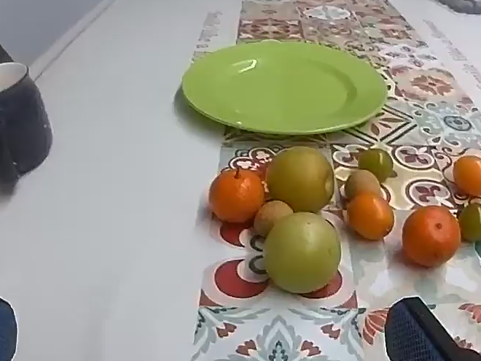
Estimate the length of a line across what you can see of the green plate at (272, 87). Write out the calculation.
Physical span ≈ 22.1 cm
Edge pixels: (181, 87), (385, 87)
Apparent span = 385 - 181 = 204 px
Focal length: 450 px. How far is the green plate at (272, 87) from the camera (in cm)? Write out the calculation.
Depth = focal length · physical span / apparent span = 450 · 22.1 / 204 = 48.8 cm
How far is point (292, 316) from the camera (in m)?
0.261
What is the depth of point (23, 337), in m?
0.258
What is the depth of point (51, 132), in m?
0.424
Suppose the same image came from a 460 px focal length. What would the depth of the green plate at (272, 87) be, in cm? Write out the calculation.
Depth = focal length · physical span / apparent span = 460 · 22.1 / 204 = 49.8 cm
